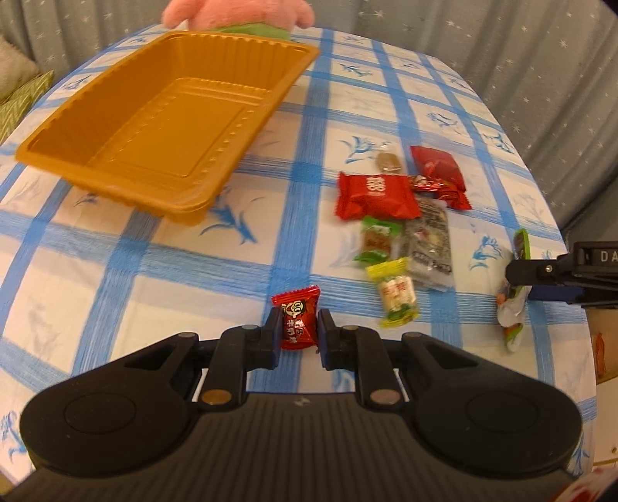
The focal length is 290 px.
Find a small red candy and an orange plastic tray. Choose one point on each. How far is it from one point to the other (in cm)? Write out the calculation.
Small red candy: at (299, 304), depth ~ 15.3 cm
Orange plastic tray: at (155, 134), depth ~ 25.7 cm
Gap across the image ~ 21.0 cm
Depth gap = 25.7 - 15.3 = 10.4 cm
Total distance = sqrt(gap across the image**2 + depth gap**2) = sqrt(21.0**2 + 10.4**2) = 23.4 cm
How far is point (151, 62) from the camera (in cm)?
26.7
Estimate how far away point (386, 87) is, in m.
0.38
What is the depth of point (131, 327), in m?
0.16
